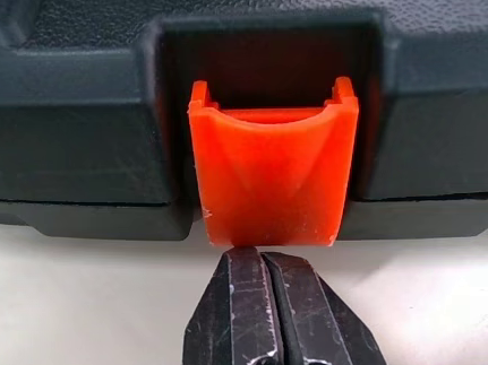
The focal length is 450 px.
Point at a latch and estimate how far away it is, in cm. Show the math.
Pixel: (271, 175)
Opposite edges: (195, 164), (352, 161)
Apparent size = √((352 − 195)² + (164 − 161)²) = 157 px
Actual size ≈ 2.6 cm
Depth = focal length × actual size / apparent size = 450 × 2.6 / 157 = 7.5 cm
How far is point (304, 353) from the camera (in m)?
0.064
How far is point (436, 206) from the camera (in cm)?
8.8
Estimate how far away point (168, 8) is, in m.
0.068
